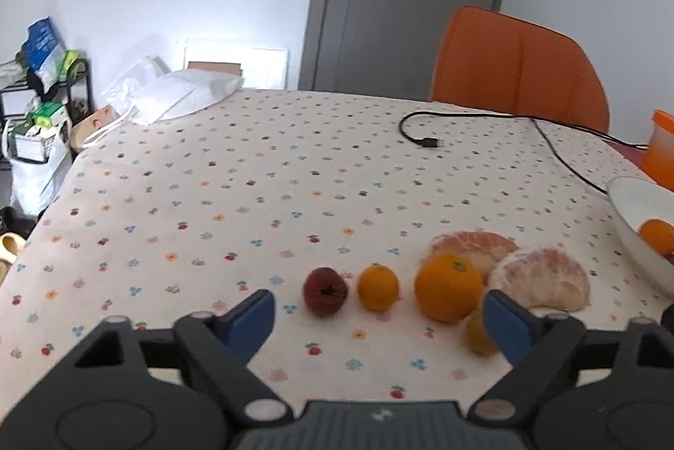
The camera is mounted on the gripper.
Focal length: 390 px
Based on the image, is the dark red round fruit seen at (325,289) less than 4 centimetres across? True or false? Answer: true
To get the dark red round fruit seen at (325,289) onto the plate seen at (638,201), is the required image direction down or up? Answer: up
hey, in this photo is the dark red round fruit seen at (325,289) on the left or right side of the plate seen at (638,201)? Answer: left
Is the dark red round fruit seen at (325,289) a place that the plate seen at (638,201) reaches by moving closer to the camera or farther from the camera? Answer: closer
